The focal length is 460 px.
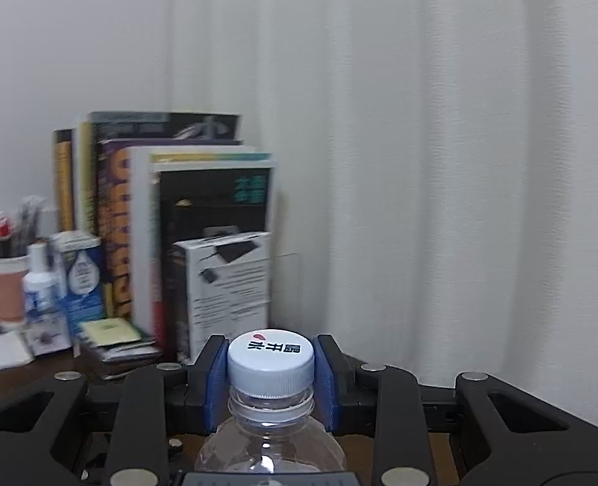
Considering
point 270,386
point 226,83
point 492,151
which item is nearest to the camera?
point 270,386

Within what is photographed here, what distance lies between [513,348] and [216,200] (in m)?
0.383

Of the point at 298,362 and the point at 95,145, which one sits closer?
the point at 298,362

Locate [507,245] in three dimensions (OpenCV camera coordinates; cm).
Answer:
(22.2, 0.3, 46.7)

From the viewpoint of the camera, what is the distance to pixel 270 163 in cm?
59.7

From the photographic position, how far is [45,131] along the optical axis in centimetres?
73.0

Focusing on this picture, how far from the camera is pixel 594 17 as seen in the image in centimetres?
34.1

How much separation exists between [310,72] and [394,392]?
0.567 meters

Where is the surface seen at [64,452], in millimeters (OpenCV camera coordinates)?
(-39, 36, 67)

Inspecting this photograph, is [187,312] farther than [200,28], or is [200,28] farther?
[200,28]

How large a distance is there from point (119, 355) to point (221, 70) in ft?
1.573

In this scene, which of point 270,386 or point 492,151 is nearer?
point 270,386

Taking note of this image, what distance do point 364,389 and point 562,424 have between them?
0.044m

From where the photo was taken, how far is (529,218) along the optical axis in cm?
44.3

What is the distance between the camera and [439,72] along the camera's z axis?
0.458 meters

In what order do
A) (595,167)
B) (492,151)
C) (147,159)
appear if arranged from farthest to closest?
(147,159), (492,151), (595,167)

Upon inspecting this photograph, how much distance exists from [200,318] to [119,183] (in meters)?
0.197

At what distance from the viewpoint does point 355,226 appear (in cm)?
57.1

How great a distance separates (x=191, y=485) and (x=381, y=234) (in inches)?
20.42

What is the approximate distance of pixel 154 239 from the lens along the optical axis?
1.732ft

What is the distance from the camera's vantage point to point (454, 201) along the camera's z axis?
47.6 cm

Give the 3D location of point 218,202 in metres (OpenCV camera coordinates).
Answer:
(-0.096, -0.048, 0.555)

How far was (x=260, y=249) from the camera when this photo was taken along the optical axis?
20.45 inches
